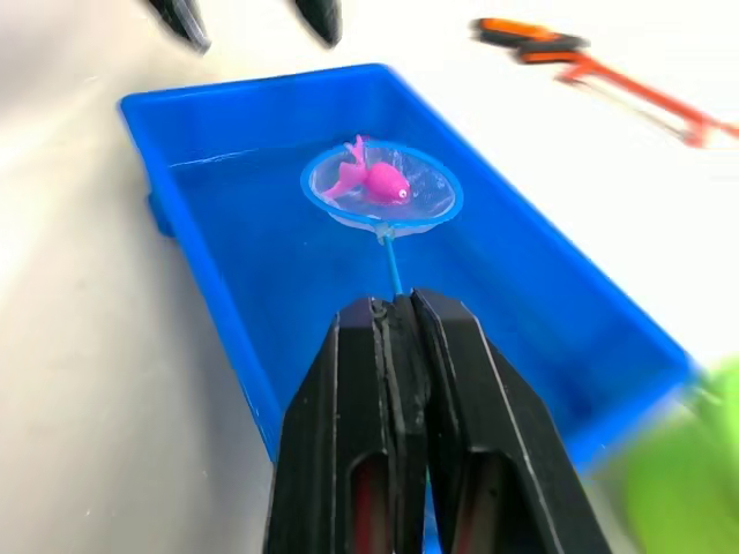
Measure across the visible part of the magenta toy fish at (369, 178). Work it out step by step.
Real span ≈ 3.7 cm
Opposite edges: (340, 165), (409, 196)
Span in the image = √((409 − 340)² + (196 − 165)²) = 76 px
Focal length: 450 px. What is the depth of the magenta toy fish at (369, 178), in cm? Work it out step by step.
Distance = focal length × real span / span in the image = 450 × 3.7 / 76 = 21.9 cm
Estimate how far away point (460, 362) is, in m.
0.065
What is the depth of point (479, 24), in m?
0.641
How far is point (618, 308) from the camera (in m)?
0.227
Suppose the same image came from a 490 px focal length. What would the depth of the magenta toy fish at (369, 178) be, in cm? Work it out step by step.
Distance = focal length × real span / span in the image = 490 × 3.7 / 76 = 23.9 cm
